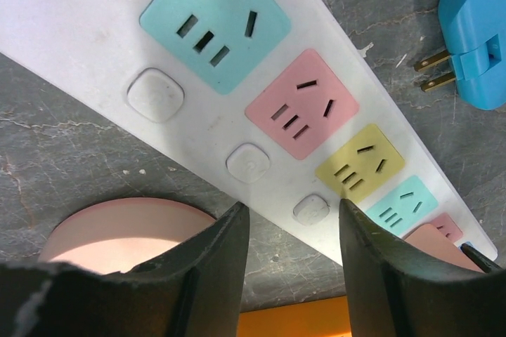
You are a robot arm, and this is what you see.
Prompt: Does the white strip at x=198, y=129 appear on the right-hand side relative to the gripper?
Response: No.

